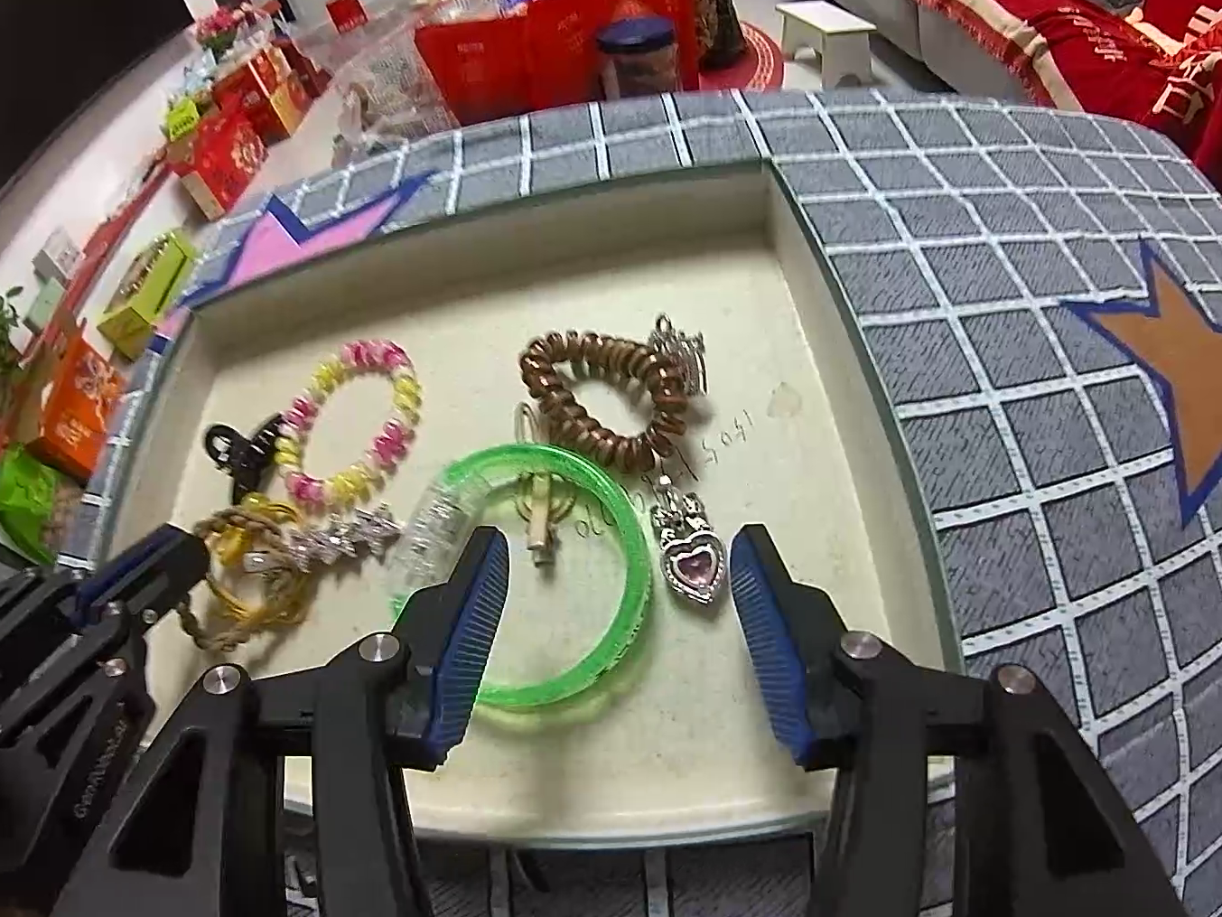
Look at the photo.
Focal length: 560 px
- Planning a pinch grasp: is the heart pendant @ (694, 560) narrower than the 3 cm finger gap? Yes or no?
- Yes
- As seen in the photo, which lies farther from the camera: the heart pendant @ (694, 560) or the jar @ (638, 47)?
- The jar lies farther out.
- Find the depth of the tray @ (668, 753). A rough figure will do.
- Maybe 12 cm.
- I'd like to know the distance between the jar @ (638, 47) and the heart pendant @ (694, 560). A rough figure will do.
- Approximately 56 cm.
